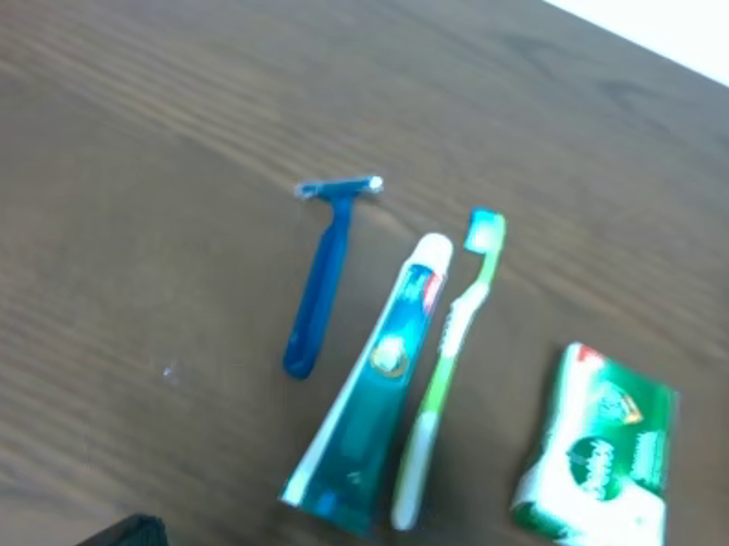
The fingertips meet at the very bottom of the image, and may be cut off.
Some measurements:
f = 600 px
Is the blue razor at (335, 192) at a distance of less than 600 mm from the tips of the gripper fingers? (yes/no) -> yes
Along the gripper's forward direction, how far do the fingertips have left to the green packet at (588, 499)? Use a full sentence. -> The approach depth from the fingertips to the green packet at (588, 499) is about 110 mm.
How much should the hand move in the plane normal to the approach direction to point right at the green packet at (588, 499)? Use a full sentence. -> The gripper should go 59 mm to the right and 89 mm down.
